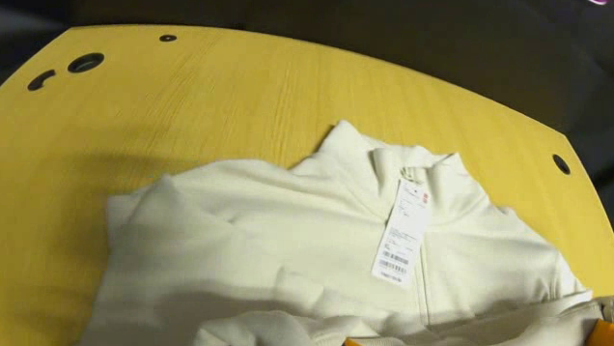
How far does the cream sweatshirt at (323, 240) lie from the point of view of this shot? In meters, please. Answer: I'd say 0.238 meters.
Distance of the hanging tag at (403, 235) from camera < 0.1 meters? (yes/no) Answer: no
